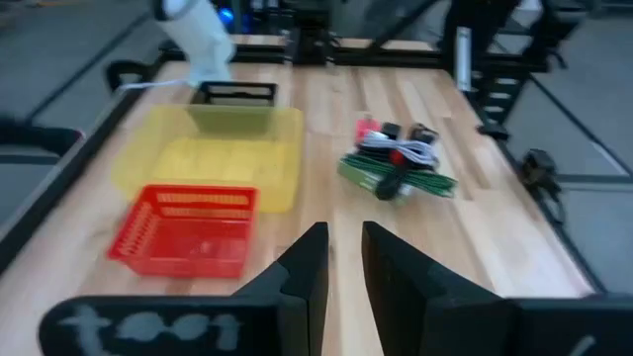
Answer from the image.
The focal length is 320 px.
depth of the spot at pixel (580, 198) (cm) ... 166.2
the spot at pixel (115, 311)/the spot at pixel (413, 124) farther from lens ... spot at pixel (413, 124)
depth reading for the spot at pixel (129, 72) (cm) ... 70.4
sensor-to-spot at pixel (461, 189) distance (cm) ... 52.1
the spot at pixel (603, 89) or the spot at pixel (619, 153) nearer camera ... spot at pixel (619, 153)
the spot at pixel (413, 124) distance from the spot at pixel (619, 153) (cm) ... 207.4
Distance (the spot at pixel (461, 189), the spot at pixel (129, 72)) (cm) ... 72.5
